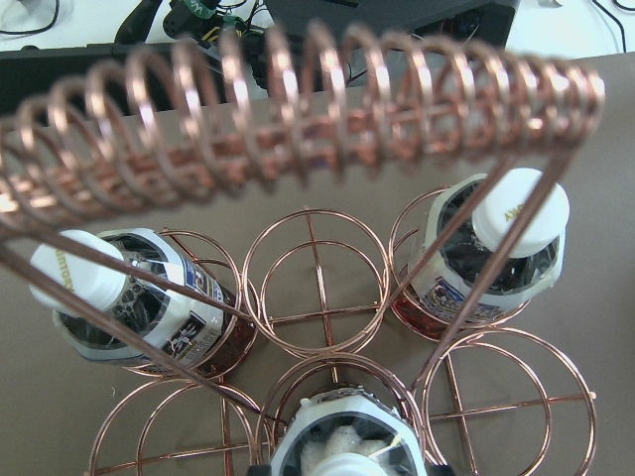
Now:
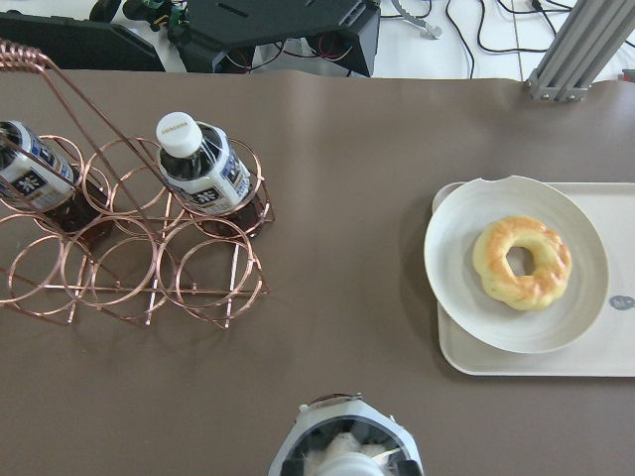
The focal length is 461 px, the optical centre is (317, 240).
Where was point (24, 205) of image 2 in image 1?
[166, 367]
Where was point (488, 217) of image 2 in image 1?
out of view
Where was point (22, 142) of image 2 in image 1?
[168, 269]
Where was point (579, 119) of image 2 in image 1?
out of view
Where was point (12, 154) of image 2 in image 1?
[162, 298]
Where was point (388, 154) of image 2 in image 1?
[608, 164]
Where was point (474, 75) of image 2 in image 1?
[624, 43]
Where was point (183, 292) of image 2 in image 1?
hidden
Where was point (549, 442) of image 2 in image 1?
out of view
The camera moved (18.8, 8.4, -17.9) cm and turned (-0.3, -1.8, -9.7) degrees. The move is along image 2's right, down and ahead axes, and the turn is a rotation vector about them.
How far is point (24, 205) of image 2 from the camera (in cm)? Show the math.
Same point in image 1: (166, 367)
Lens distortion: small
Without the rotation = (166, 367) rotated by (0.3, 1.8, 9.7) degrees = (163, 337)
Disparity in x = 163 - 24 = 139 px
Pixels from centre = 163 - 317 = -154 px
Depth = (focal length * move right - pixels from centre * move ahead) / disparity = (461 * 18.8 - (-154) * (-17.9)) / 139 = (8666.8 - 2756.6) / 139 = 5910.2 / 139 = 42.5 cm
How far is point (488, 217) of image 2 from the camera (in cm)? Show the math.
Same point in image 1: out of view, so can't triangulate
Depth by eye: about 52.9 cm
